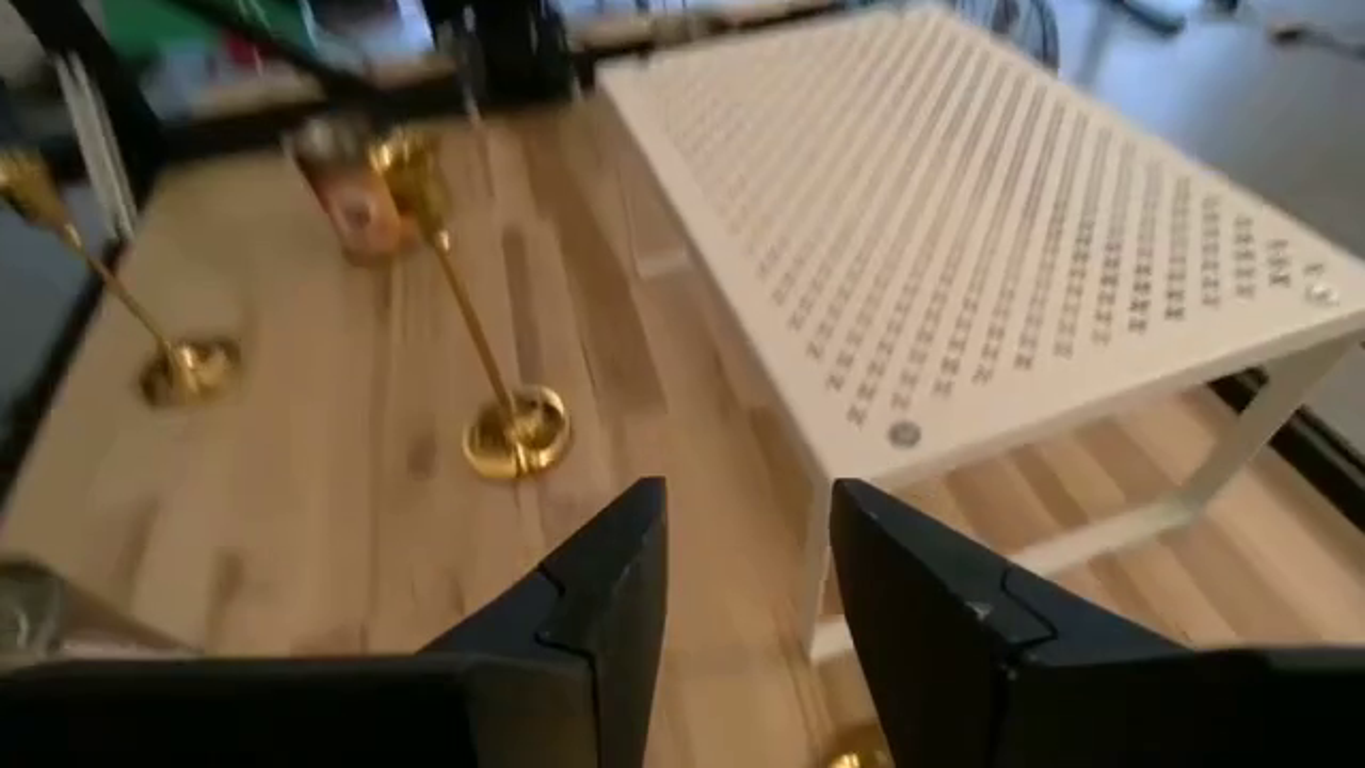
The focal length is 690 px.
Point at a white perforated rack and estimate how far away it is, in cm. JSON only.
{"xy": [992, 274], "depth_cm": 26.7}
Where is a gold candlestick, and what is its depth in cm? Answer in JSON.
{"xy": [186, 376], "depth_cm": 46.6}
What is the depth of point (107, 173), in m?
0.60
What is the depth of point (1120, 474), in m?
0.38
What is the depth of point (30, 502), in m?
0.42
